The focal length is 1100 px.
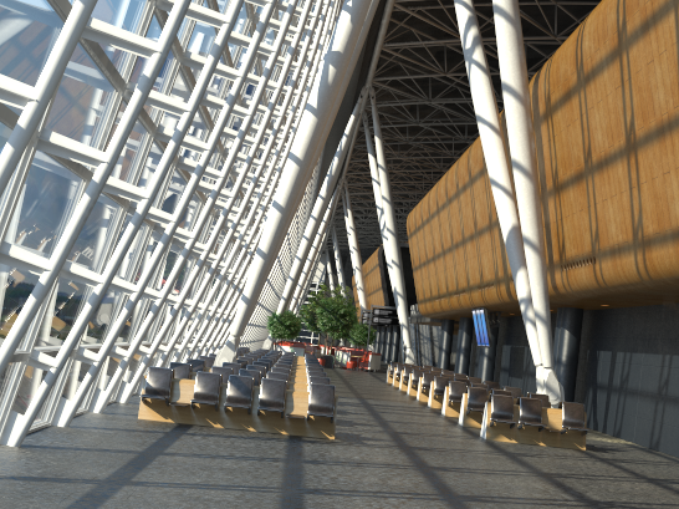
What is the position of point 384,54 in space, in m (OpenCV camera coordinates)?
(2.33, -10.54, 59.72)

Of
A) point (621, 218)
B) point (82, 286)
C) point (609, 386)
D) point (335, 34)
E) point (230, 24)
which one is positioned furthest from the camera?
point (609, 386)

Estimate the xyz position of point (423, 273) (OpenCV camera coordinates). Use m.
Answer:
(3.80, 0.89, 50.66)

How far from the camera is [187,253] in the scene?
714 inches

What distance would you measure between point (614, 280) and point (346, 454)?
785cm

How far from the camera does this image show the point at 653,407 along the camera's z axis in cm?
2344

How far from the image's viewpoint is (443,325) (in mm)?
53253

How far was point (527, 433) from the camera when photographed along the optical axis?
21188mm

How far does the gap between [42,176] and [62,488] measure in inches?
125

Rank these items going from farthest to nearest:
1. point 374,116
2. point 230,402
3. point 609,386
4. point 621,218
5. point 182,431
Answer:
1. point 374,116
2. point 609,386
3. point 621,218
4. point 230,402
5. point 182,431

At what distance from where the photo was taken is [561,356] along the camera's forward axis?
29048 millimetres

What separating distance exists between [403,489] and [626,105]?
30.2ft

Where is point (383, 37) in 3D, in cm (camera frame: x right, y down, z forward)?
(182, -916, 4804)

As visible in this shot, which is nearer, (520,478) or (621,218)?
(520,478)

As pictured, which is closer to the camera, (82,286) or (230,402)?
(82,286)

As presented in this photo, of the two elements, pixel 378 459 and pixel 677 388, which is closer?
pixel 378 459

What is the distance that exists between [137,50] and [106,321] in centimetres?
788

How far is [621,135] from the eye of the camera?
1951 cm

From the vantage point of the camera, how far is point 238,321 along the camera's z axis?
25.5 meters

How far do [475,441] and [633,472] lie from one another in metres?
3.50

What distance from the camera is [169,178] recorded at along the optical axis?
18.3 meters

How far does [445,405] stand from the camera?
2718cm

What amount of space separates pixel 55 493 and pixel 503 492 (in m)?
5.91
